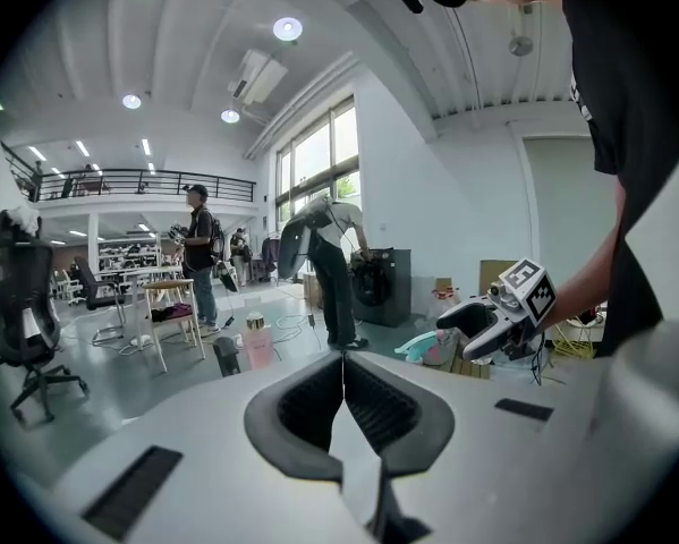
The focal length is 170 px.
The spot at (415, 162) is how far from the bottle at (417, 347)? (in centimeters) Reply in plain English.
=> A string stretched from the bottle at (417, 347) to the spot at (415, 162) would measure 273.9cm.
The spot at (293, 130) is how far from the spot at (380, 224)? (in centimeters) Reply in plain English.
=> A string stretched from the spot at (380, 224) to the spot at (293, 130) would measure 450.4cm.
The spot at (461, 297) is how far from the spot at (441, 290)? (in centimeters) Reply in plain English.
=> A string stretched from the spot at (441, 290) to the spot at (461, 297) would measure 29.1cm.
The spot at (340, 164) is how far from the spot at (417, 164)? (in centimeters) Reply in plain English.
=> A string stretched from the spot at (417, 164) to the spot at (340, 164) would measure 189.9cm.
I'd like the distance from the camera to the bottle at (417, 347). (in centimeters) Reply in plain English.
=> The distance between the lens and the bottle at (417, 347) is 28.1cm.
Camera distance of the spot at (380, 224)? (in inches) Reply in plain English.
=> The spot at (380, 224) appears at a camera distance of 106.1in.
